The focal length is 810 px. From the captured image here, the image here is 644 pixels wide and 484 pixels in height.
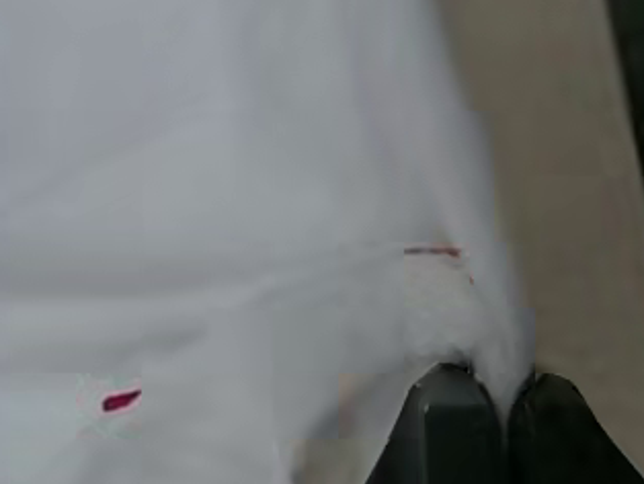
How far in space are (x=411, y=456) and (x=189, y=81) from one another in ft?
0.522

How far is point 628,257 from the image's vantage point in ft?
0.689

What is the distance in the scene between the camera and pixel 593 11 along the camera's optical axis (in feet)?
0.779

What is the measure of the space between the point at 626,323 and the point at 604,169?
4.4 centimetres

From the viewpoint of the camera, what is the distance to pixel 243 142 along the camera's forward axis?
20.2cm

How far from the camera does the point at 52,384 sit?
20.0 cm

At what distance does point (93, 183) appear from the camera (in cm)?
21.4

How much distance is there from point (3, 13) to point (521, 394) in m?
0.194

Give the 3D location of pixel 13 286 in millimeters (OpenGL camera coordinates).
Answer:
(-76, -11, -208)

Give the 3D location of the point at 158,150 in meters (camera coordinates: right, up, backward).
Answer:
(-0.040, 0.022, -0.212)

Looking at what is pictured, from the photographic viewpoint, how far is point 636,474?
0.069 meters

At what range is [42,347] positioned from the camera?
203 mm

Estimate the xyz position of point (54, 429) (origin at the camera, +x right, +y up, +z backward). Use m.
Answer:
(-0.064, -0.045, -0.197)

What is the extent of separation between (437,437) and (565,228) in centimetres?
15.2

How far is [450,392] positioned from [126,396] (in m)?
0.130

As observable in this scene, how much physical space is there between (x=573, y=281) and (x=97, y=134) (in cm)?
12.8

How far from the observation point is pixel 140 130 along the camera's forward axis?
0.215 metres

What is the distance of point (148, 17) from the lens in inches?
8.73
